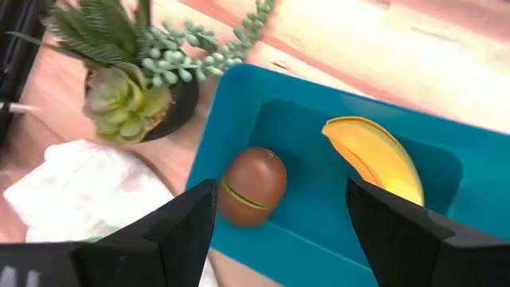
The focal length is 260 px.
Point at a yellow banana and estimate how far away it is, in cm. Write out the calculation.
Location: (367, 146)
Edge pixels: (339, 118), (423, 202)
Span in pixels = sqrt((423 - 339)^2 + (202 - 118)^2) = 119 px
True span: about 7.9 cm
Distance = focal length * true span / span in pixels = 260 * 7.9 / 119 = 17.3 cm
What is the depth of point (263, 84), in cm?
20.4
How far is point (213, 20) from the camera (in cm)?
25.3
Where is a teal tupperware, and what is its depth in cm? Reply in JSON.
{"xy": [273, 108], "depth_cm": 23.3}
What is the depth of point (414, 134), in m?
0.19
